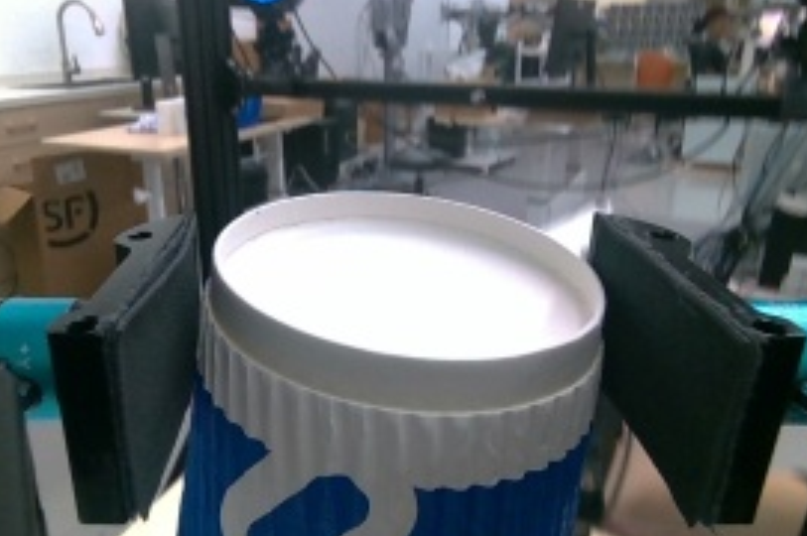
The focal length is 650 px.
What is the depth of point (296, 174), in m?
4.004
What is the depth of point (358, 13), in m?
4.319
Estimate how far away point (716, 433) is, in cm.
7.2
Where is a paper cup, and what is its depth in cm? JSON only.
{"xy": [400, 385], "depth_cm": 7.3}
